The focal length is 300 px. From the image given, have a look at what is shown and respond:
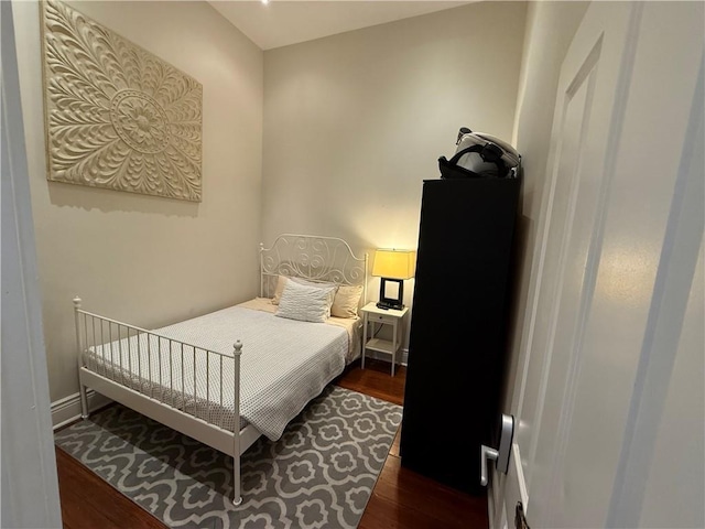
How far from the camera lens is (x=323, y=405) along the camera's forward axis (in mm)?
2451

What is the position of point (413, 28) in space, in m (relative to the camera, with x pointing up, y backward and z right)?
(2.29, -2.87, 0.59)

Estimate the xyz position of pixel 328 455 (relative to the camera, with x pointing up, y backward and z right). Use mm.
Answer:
(-1246, -1926, -154)

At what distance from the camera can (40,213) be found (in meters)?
1.89

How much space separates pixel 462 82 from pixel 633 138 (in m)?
2.96

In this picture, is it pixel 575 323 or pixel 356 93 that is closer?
pixel 575 323

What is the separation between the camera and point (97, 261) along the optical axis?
2.20m

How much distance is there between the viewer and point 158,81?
2.44 metres

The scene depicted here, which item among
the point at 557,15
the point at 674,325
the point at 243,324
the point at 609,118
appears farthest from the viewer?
the point at 243,324

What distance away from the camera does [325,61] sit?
325 centimetres

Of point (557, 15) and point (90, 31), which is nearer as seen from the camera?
point (557, 15)

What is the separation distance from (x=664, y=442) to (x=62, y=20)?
10.3ft

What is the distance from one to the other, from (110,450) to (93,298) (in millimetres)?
1063

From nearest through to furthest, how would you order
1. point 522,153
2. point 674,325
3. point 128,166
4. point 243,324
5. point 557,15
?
point 674,325, point 557,15, point 522,153, point 128,166, point 243,324

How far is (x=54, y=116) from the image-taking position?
1871mm

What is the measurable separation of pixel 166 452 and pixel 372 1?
3.93m

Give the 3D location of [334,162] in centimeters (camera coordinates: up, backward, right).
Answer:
(115, -334, -21)

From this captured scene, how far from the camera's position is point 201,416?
1655 millimetres

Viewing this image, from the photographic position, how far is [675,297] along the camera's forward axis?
0.25m

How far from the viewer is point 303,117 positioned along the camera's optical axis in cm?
344

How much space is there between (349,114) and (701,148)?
337 centimetres

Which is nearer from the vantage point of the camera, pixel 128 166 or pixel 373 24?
pixel 128 166

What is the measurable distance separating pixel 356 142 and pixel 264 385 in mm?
2576
